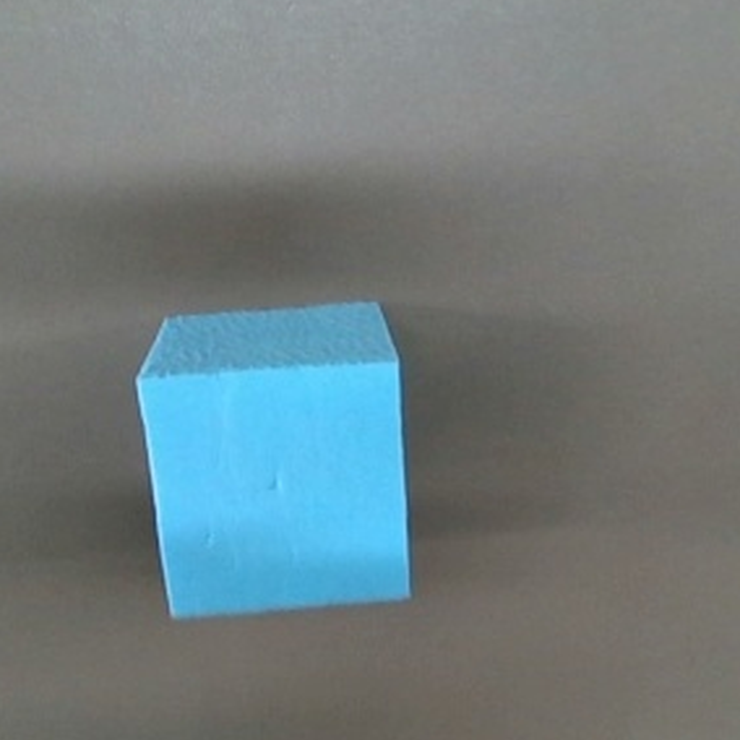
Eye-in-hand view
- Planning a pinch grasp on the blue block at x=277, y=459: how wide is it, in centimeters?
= 6.0
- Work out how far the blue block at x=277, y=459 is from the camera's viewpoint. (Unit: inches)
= 9.4
